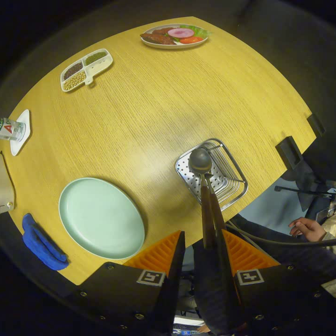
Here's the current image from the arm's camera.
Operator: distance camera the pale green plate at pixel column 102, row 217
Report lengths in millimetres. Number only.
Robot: 285
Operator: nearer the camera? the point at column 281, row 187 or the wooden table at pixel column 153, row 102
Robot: wooden table at pixel column 153, row 102
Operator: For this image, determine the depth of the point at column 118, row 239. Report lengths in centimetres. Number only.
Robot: 28.0
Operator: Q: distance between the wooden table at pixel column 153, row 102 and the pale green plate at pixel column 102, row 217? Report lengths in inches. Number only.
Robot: 11.7
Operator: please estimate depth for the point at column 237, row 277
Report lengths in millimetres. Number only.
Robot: 54
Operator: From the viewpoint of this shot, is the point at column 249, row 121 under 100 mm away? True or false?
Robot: False.
